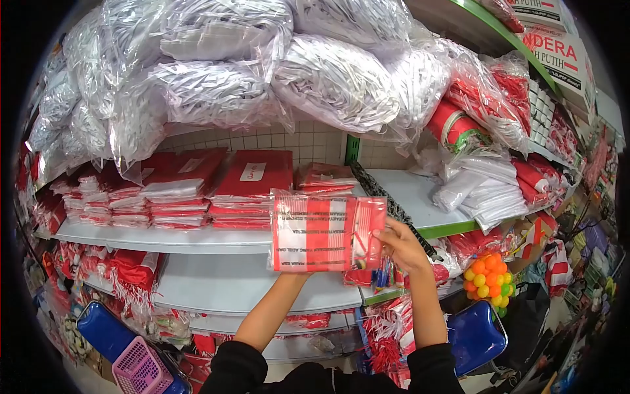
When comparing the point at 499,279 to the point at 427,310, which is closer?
the point at 427,310

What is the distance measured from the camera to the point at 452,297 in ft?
3.669

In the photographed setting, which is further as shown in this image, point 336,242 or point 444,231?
point 444,231

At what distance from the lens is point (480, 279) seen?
636 mm

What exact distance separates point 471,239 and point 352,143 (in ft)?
2.310

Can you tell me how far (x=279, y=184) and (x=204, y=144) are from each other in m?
0.405

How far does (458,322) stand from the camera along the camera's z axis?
0.754 meters

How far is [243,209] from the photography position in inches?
16.58

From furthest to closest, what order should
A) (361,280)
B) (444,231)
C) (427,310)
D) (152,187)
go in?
(361,280), (444,231), (152,187), (427,310)

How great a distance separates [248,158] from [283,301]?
406 millimetres

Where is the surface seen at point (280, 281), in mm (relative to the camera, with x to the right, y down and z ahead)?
(-80, 155, 352)

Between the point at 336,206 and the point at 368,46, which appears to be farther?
the point at 336,206

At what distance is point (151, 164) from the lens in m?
0.508

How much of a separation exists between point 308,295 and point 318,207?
48.5 cm

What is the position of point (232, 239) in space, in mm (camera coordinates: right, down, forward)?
(-214, 96, 437)

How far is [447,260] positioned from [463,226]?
20.7 centimetres

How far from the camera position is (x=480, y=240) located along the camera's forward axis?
0.731 meters

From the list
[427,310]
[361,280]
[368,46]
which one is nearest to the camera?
[368,46]

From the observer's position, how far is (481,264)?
2.129 feet

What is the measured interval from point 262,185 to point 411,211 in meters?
0.420

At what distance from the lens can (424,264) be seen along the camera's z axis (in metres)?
0.317

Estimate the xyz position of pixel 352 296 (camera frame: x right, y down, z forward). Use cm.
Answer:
(10.8, 36.3, 68.2)

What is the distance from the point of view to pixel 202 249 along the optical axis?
0.420 metres
